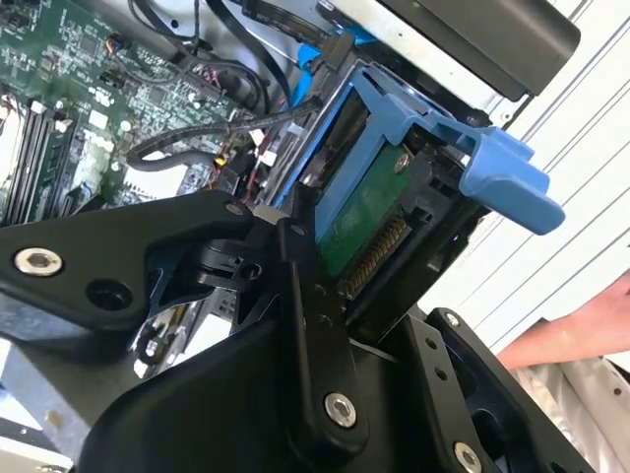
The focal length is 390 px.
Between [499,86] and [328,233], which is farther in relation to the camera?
[499,86]

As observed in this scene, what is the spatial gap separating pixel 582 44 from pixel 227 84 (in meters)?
0.28

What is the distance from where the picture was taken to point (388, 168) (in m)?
0.11

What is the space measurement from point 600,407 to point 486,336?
1.099ft

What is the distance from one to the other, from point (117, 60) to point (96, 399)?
318 millimetres

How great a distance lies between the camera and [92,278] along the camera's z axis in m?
0.07

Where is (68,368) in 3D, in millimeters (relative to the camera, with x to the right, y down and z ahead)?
(-40, 22, 63)

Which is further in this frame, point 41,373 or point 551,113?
point 551,113

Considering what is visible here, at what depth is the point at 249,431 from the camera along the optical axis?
0.06m

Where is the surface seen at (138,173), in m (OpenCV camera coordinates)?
(-0.159, -0.055, 0.352)

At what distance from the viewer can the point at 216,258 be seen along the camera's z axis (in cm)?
10.4

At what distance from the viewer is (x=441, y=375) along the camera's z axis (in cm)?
8.9

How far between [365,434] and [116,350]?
0.04 m

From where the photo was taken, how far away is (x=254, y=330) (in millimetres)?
83

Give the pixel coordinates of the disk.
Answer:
(359, 211)

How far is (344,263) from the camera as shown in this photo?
0.351 ft

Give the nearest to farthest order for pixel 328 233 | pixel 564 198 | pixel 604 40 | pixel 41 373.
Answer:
pixel 41 373, pixel 328 233, pixel 604 40, pixel 564 198

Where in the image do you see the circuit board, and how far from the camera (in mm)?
[90, 59], 312 mm

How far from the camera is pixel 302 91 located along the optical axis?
0.24 m
